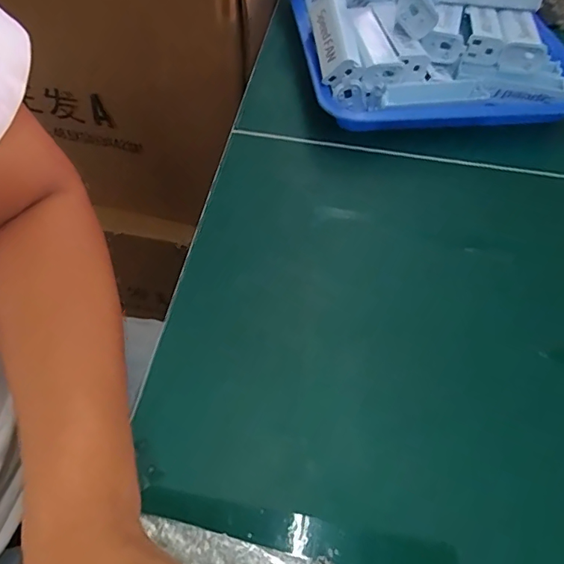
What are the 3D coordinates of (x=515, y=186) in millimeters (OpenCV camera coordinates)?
(201, -83, 417)

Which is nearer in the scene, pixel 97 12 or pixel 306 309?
pixel 306 309

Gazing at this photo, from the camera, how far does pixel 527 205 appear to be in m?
0.404

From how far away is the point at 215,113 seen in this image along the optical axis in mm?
519

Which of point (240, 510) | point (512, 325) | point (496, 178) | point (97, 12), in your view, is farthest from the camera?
point (97, 12)

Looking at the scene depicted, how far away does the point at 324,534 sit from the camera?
0.841ft

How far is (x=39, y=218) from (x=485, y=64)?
1.379ft

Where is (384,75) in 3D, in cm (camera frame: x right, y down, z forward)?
(9.2, -18.8, 42.6)

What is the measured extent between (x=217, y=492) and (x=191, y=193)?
42.0cm

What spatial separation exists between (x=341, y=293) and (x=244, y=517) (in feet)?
0.568

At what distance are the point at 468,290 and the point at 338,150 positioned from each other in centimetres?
16.4

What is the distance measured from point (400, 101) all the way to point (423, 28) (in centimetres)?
7.7

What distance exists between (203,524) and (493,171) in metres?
0.361

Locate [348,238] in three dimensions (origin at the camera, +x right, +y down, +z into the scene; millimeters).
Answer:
(53, -35, 383)

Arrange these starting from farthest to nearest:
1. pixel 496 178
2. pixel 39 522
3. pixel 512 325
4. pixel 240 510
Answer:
pixel 496 178 → pixel 512 325 → pixel 240 510 → pixel 39 522

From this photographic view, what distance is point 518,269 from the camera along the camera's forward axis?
366mm

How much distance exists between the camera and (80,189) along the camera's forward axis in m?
0.314

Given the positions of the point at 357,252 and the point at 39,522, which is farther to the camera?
the point at 357,252

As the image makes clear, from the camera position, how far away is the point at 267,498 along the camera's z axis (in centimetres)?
26.3

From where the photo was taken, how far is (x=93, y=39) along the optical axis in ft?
1.643

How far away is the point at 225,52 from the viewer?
0.493 m

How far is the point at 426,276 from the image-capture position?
0.372m

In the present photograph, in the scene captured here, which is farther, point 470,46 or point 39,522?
point 470,46
